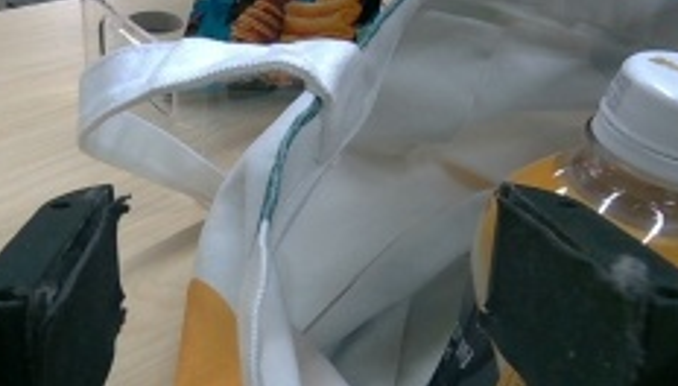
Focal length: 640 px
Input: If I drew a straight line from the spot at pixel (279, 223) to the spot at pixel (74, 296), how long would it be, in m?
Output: 0.094 m.
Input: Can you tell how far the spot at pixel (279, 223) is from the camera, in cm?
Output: 16.6 cm.
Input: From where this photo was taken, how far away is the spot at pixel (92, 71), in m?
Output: 0.202 m.
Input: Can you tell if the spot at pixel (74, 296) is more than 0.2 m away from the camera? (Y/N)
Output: N.
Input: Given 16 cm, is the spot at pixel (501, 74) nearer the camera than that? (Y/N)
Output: N.
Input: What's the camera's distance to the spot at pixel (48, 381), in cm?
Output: 6.6 cm.
